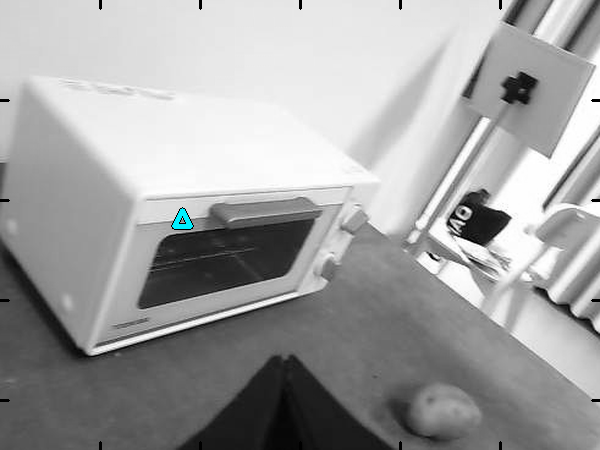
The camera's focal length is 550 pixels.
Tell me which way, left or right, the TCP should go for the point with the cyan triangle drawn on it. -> The point with the cyan triangle drawn on it is positioned to the gripper's left.
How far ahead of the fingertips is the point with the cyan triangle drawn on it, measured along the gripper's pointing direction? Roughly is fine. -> The forward distance from the fingertips along the tool axis to the point with the cyan triangle drawn on it is 35 cm.
